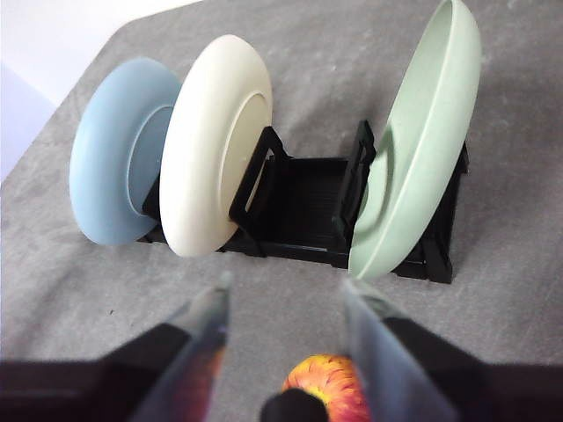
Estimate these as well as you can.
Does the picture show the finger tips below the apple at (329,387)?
Nope

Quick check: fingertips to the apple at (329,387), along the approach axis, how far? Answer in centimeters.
7.6

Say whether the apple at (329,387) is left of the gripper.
Nope

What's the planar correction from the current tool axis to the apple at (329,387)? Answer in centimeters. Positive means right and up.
2.6, -12.1

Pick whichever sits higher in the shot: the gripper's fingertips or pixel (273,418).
The gripper's fingertips

